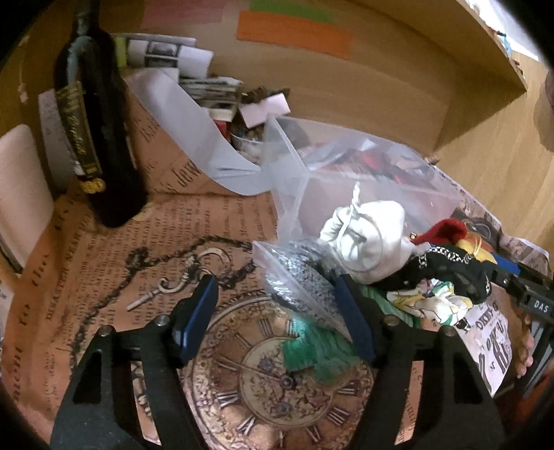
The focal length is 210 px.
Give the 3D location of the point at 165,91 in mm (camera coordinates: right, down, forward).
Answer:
(-126, -149, 181)

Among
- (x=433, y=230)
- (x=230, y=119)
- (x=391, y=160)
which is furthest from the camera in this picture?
(x=391, y=160)

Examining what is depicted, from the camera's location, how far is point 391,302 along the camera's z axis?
130 mm

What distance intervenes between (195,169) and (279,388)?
191mm

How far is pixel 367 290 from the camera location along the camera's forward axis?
0.449 feet

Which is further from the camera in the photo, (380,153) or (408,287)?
(380,153)

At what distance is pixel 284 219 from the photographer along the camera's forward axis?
0.185 m

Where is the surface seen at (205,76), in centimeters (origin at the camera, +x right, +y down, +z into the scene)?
(-8.9, -18.2, 20.6)

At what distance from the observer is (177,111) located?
7.85 inches

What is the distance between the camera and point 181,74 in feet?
0.624

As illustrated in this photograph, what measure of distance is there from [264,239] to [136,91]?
205 millimetres

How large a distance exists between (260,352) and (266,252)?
2.60 inches

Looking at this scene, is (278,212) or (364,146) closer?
(278,212)

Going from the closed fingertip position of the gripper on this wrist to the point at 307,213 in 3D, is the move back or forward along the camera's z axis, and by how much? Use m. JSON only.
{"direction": "forward", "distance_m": 0.038}

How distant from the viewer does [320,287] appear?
0.110 meters

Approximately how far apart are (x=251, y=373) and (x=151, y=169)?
0.219m

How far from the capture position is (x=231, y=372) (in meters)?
0.101

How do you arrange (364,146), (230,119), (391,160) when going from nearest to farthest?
(230,119), (364,146), (391,160)

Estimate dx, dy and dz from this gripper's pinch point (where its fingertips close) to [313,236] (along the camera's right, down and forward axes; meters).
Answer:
(0.035, -0.023, 0.067)

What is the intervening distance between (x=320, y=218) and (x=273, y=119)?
13.3 centimetres

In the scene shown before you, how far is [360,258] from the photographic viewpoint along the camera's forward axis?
0.117 m

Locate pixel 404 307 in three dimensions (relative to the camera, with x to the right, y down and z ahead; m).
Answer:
(0.088, 0.058, 0.120)

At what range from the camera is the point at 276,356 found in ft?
0.378

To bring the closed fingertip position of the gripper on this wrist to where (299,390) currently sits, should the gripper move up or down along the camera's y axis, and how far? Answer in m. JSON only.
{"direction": "down", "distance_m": 0.064}

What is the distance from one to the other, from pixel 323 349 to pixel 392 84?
0.475 metres

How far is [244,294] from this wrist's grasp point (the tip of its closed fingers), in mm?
37

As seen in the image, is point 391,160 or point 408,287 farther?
point 391,160
